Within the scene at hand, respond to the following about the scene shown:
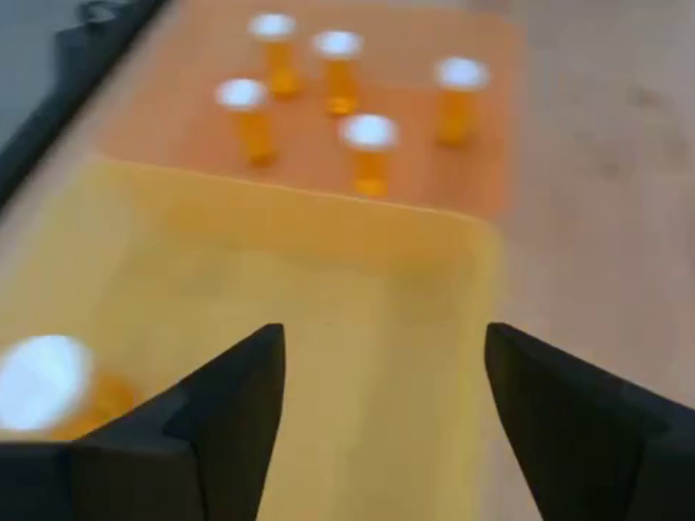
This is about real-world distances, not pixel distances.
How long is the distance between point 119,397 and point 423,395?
6.71 inches

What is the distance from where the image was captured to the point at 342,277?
0.302m

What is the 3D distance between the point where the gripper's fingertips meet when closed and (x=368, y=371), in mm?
166

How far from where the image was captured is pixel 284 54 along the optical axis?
1.204 feet

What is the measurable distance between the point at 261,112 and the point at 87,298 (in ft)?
0.554

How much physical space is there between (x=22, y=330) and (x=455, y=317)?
0.822 ft

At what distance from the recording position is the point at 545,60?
407 millimetres

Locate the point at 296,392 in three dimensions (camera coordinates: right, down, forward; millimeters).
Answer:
(-29, 75, 265)

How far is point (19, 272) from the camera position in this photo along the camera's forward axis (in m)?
0.253

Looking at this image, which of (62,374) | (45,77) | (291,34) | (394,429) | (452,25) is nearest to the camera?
(62,374)

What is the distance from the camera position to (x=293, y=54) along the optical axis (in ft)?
1.246

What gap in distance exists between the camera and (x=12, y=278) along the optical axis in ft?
0.816

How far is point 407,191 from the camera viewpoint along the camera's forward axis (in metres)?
0.339

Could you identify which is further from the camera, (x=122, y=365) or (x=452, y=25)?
(x=452, y=25)

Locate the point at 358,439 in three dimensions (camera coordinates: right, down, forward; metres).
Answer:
(0.006, 0.096, 0.251)

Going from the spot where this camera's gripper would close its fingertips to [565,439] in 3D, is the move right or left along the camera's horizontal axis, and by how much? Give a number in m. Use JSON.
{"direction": "right", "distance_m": 0.025}

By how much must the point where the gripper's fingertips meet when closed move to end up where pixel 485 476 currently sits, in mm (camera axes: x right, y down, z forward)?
(61, 91, 129)

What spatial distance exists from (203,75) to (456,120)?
23.0 centimetres

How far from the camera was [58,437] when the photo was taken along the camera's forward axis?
209 mm

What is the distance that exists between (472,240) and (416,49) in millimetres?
207

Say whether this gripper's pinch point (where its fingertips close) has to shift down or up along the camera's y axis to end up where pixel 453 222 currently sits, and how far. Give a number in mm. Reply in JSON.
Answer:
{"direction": "up", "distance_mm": 40}

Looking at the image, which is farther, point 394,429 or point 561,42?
point 561,42

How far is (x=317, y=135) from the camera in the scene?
37.3 cm

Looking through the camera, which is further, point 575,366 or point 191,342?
point 191,342

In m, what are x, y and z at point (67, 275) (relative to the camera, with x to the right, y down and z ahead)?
(-0.174, 0.009, 0.289)

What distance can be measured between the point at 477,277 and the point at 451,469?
0.337 feet

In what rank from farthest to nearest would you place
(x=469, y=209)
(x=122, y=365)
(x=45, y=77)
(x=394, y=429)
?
(x=45, y=77) > (x=469, y=209) > (x=122, y=365) > (x=394, y=429)
